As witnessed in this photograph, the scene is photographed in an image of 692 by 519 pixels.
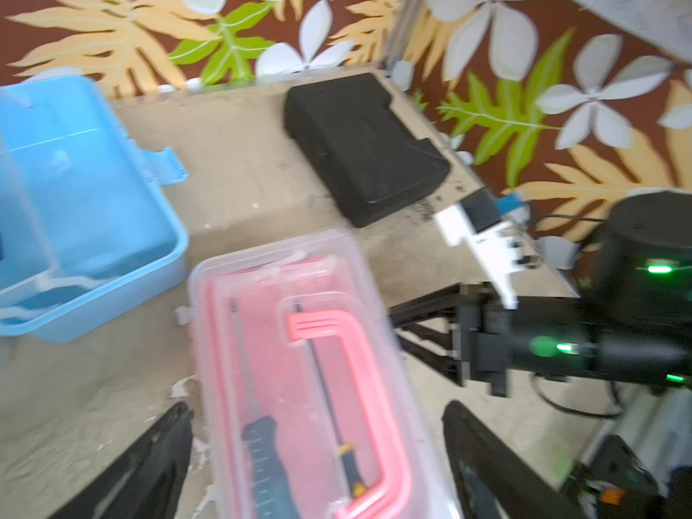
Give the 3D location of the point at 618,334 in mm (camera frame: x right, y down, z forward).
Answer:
(184, 48, 216)

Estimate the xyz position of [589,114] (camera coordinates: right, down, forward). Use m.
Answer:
(0.392, -0.221, 0.506)

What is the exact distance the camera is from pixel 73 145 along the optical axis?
36.0 centimetres

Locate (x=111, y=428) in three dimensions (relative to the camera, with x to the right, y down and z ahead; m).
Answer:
(-0.221, 0.149, 0.255)

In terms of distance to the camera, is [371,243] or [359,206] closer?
[359,206]

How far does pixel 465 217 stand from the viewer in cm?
25.5

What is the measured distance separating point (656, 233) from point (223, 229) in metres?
0.397

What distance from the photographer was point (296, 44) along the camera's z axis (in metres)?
0.558

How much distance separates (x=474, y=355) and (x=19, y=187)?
522 mm

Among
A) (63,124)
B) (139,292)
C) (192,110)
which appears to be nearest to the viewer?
(139,292)

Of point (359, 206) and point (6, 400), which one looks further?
point (359, 206)

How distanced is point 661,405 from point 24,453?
0.804 metres

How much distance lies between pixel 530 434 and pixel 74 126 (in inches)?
28.11

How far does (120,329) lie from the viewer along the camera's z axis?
290mm

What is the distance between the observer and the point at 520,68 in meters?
0.547

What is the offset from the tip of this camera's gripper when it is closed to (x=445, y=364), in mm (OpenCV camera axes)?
(90, 34, 158)

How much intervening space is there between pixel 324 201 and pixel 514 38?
0.439 metres

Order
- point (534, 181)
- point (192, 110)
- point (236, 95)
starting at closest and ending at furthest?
point (192, 110) < point (236, 95) < point (534, 181)

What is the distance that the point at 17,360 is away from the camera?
0.250 meters

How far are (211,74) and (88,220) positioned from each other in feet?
1.079

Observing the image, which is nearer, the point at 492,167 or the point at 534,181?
the point at 534,181

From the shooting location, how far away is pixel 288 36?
53.3 cm

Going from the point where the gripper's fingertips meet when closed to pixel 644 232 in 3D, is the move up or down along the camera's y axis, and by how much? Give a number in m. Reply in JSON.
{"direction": "up", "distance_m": 0.064}

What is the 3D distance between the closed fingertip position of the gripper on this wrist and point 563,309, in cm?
22.5

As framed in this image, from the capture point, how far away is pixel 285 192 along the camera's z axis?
1.464 ft

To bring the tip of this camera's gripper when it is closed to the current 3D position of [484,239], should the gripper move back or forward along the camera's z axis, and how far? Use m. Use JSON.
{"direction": "forward", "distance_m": 0.156}

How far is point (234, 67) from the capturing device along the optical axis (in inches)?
20.39
